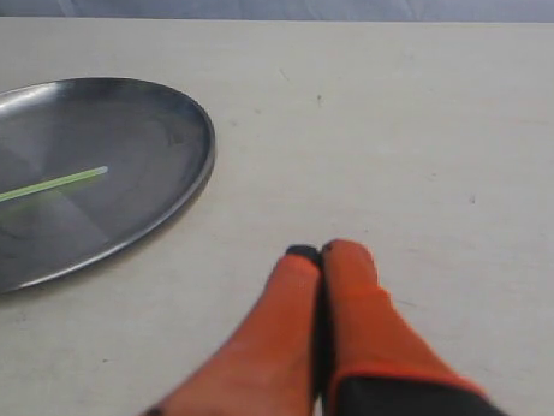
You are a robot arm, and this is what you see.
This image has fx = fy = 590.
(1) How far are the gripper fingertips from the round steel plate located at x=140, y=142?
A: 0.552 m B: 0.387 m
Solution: B
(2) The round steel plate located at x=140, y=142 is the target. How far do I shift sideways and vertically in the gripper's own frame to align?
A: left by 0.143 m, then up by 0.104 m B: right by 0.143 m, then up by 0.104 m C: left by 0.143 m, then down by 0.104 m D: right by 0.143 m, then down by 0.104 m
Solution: C
